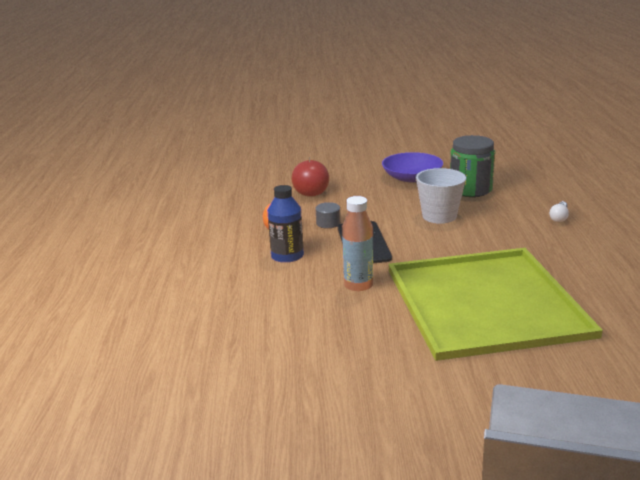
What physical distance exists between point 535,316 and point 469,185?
44.0cm

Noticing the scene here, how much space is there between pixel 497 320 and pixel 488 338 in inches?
1.93

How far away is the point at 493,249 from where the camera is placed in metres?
1.228

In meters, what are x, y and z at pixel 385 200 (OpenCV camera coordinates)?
(0.131, -0.079, 1.435)

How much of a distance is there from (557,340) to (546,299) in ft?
0.370

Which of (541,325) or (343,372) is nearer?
(343,372)

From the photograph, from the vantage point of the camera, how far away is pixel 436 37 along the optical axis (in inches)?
113.11

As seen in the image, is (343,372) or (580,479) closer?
(580,479)

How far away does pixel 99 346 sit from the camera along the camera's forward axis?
3.332ft

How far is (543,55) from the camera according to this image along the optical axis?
2511 millimetres

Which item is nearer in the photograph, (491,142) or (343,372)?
(343,372)

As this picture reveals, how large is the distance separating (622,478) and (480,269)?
633 mm

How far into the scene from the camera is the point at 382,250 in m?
1.224

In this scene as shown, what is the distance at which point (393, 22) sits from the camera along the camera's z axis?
321.5 cm

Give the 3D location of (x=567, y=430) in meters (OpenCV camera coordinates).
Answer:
(0.278, 0.214, 0.806)

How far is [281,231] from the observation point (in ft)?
3.907

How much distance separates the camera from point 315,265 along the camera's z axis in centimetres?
120.3
